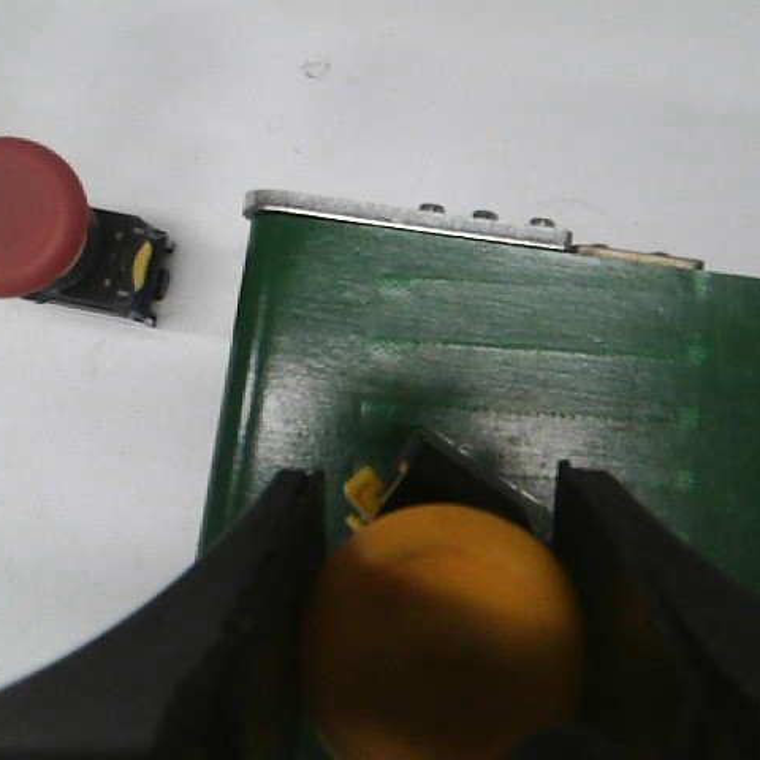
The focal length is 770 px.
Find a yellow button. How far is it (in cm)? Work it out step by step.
Pixel: (445, 632)
Opposite edges: (306, 631), (581, 631)
Size in the image = 581 - 306 = 275 px
Real size ≈ 3.8 cm
Depth = focal length × real size / size in the image = 770 × 3.8 / 275 = 10.6 cm
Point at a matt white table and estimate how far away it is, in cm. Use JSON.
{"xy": [564, 97], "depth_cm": 26.7}
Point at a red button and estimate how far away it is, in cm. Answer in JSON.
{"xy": [5, 219], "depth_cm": 18.0}
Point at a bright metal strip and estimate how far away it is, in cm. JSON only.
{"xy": [404, 219], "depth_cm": 18.8}
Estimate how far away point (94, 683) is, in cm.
6.7
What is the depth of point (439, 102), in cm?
26.6
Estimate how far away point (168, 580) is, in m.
0.244
